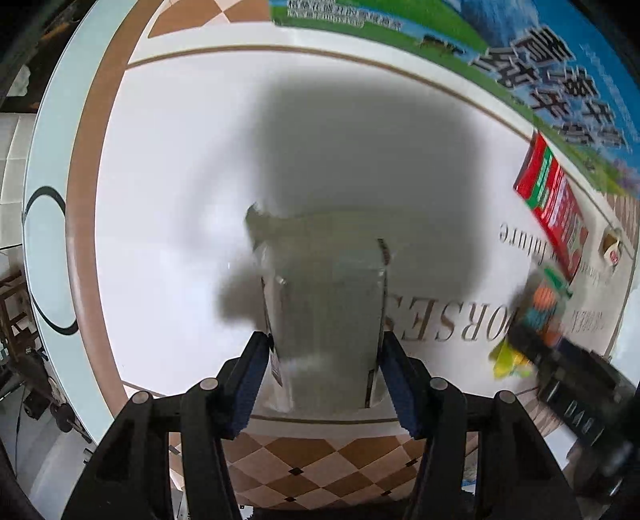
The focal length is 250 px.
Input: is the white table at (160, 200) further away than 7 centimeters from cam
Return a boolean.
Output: True
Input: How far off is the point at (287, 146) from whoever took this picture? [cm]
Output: 11.6 centimeters from the camera.
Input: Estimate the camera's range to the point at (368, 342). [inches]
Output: About 4.0 inches.
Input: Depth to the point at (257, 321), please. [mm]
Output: That's 143 millimeters.
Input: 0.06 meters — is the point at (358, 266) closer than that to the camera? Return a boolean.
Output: False
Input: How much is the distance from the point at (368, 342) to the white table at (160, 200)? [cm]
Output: Straight line: 14.2 centimeters.
